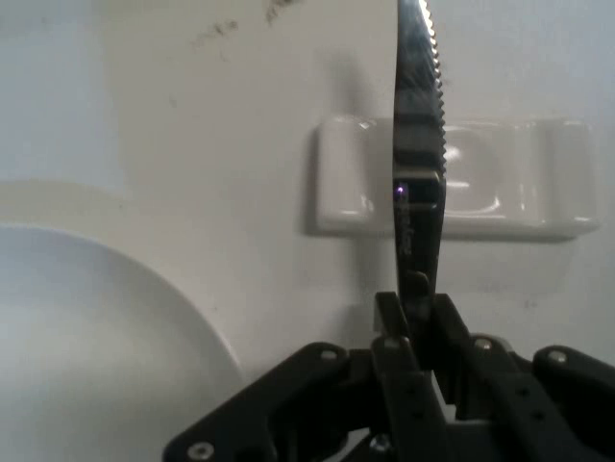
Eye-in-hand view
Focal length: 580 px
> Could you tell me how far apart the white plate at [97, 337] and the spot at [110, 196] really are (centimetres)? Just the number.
5.5
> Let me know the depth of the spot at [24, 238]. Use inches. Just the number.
8.0
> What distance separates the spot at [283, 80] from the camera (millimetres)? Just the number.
235
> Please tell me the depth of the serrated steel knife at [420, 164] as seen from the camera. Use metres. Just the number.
0.166
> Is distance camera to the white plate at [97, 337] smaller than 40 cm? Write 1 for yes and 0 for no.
1
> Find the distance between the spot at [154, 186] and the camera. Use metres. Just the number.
0.231
